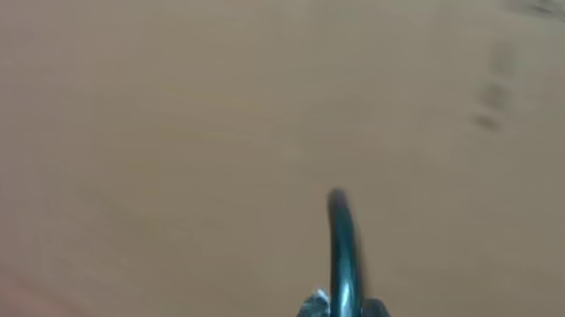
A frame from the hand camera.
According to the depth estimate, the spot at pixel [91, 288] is 0.857 meters from the camera.
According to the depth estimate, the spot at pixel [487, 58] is 0.388 meters from the camera.
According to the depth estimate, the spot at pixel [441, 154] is 0.441 meters from the camera.
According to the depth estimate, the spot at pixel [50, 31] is 0.692 meters from the camera.
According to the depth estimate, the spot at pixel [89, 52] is 0.662 meters from the camera.
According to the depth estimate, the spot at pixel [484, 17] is 0.379 meters from the camera.
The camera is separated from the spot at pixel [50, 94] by 0.737 meters.
